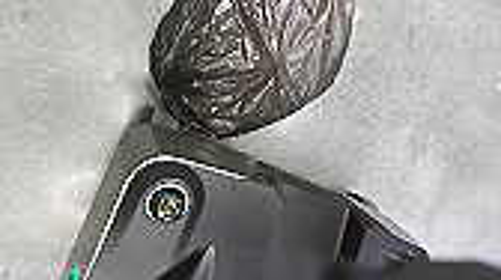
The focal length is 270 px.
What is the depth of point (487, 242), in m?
1.227
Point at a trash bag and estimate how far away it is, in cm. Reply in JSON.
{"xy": [249, 64], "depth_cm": 42.4}
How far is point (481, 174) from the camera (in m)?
1.090
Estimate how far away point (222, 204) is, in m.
0.377
